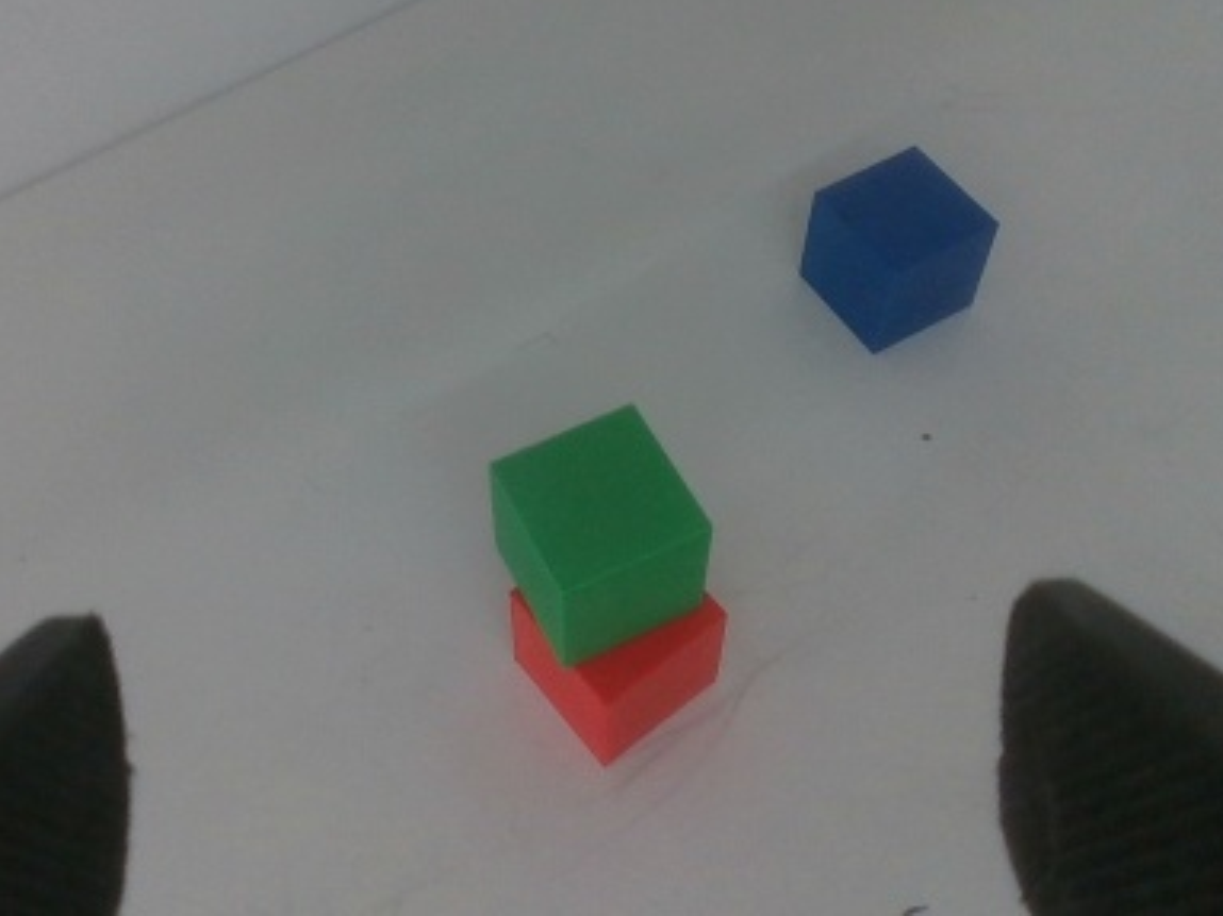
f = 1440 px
Camera's view: is leftward or rightward the way to push the blue cube at [902, 231] so it ends up touching the green cube at [605, 531]?
(a) leftward
(b) rightward
a
When swapping the green cube at [605, 531] and the blue cube at [902, 231], which object travels toward the right of the frame: the blue cube at [902, 231] or the green cube at [605, 531]?
(a) the blue cube
(b) the green cube
b
Ranking the objects by how close they appear to the image's bottom edge, closest first, does the green cube at [605, 531] rank above the blue cube at [902, 231]?
(a) no
(b) yes
b
